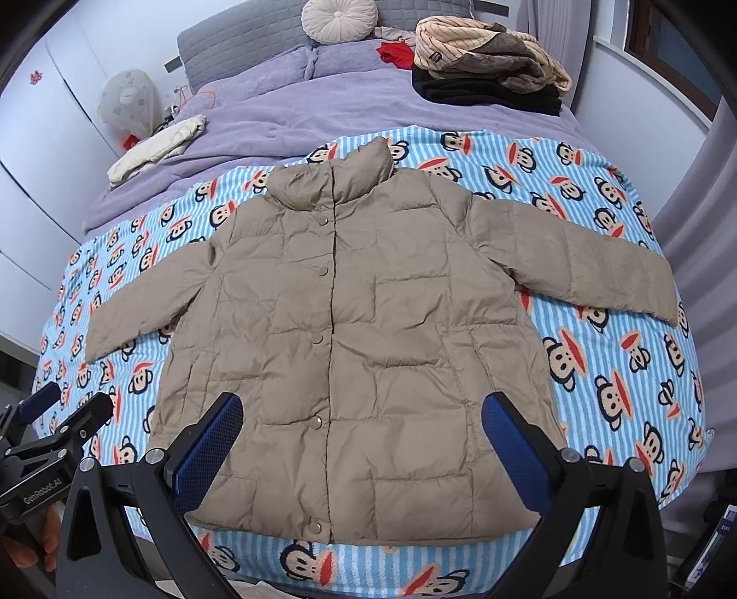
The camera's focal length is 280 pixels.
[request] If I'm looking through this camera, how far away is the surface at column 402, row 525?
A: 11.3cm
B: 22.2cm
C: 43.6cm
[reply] B
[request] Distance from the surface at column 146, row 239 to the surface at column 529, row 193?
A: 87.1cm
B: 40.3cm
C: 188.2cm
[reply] A
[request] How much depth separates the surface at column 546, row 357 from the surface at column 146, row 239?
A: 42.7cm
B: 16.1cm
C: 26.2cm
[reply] C
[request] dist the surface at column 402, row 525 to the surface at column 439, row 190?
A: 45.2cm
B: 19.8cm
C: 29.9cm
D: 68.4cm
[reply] A
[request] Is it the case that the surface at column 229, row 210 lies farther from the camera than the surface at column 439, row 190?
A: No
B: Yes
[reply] B
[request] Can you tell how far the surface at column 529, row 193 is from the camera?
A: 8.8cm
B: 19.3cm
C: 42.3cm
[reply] C
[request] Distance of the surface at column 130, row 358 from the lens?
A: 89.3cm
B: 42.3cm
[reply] B
